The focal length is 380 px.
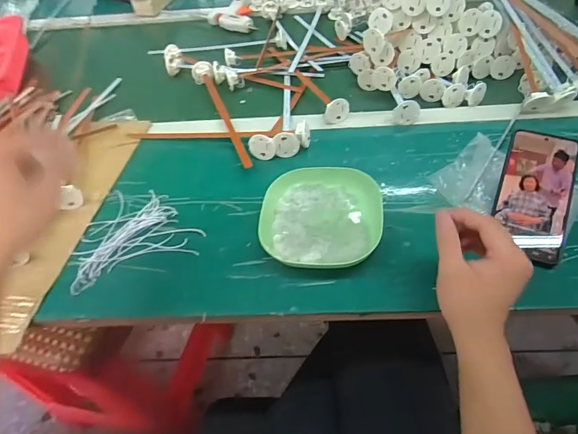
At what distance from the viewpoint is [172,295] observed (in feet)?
1.453

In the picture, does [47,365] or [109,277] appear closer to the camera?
[109,277]

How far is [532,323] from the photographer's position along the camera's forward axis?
104.4cm

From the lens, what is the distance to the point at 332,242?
444mm

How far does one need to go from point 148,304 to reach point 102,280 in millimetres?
70

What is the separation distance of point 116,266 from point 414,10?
576mm

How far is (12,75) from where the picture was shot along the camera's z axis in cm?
84.6

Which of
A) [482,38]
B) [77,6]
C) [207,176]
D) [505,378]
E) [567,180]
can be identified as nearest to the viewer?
[505,378]

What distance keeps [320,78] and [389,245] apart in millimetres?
394

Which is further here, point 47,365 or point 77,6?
point 77,6

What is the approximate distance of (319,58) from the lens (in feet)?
2.400

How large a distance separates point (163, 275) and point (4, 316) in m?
0.171

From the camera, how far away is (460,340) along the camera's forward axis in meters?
0.325

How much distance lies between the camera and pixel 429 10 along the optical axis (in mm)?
591

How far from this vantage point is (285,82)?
2.313ft

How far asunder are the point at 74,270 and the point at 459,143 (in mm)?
524

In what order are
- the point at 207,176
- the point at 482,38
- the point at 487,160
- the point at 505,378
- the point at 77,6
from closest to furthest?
the point at 505,378 < the point at 487,160 < the point at 207,176 < the point at 482,38 < the point at 77,6

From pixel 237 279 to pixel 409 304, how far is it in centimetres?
19.2

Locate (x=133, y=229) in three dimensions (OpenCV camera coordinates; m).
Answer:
(-0.195, 0.016, 0.507)

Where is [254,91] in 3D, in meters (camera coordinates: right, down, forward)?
(-0.060, -0.225, 0.697)

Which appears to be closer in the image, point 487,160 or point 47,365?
point 487,160

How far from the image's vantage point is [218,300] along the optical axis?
429mm

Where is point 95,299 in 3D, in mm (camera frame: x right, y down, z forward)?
(-218, 94, 458)
